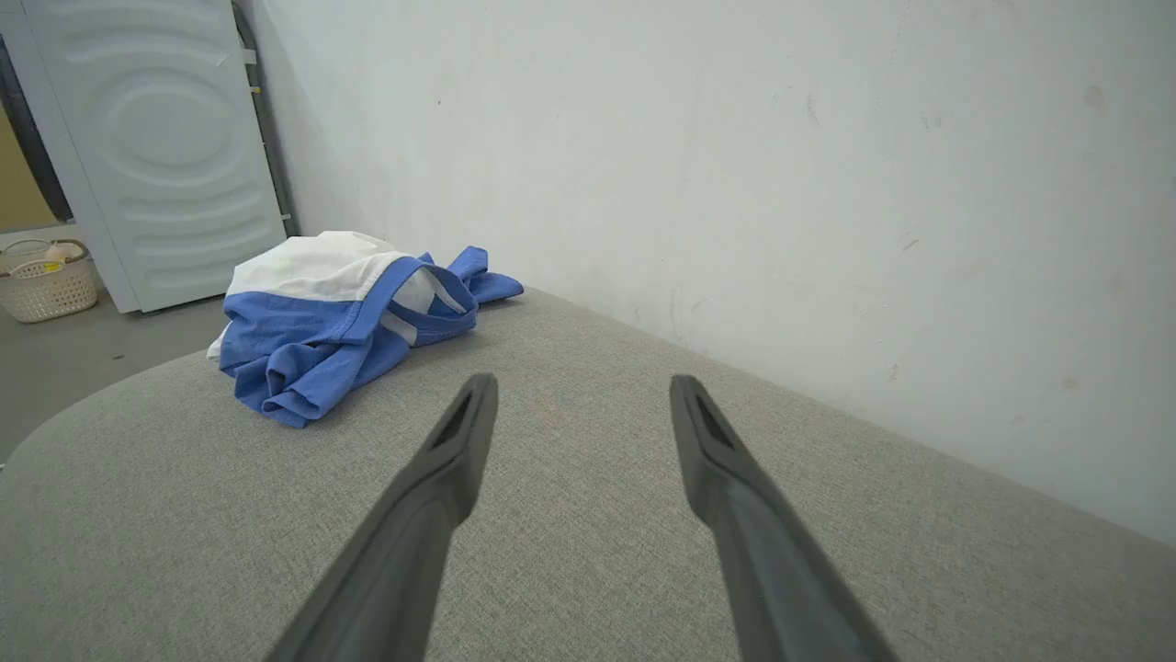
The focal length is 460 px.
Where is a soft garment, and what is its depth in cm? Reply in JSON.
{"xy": [336, 302], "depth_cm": 35.4}
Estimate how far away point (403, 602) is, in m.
0.063
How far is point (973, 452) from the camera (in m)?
0.418
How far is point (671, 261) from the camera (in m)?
0.585
